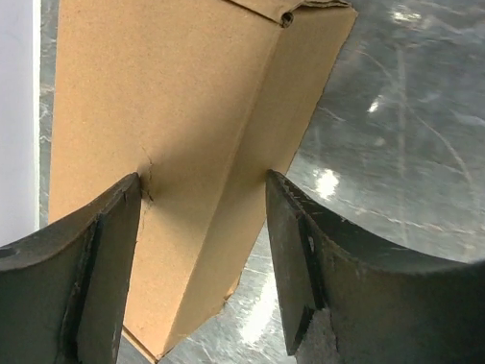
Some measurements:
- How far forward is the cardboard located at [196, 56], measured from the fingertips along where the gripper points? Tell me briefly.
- The approach-axis offset between the TCP and the cardboard located at [196, 56] is 0.7 cm.
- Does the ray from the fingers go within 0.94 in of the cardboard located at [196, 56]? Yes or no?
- no
